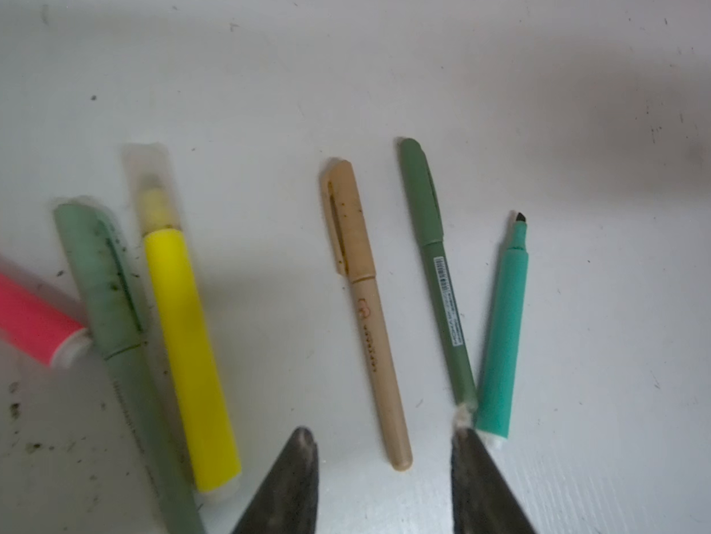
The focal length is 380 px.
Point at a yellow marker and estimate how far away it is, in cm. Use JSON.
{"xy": [210, 437], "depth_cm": 14.4}
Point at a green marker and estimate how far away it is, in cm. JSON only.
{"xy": [412, 157], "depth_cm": 21.2}
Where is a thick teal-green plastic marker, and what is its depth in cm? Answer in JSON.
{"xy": [87, 236], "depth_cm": 15.0}
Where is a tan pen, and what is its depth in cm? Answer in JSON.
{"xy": [339, 181], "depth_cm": 19.1}
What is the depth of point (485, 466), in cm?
7.8
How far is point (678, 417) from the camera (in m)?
0.24
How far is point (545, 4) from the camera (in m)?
0.32
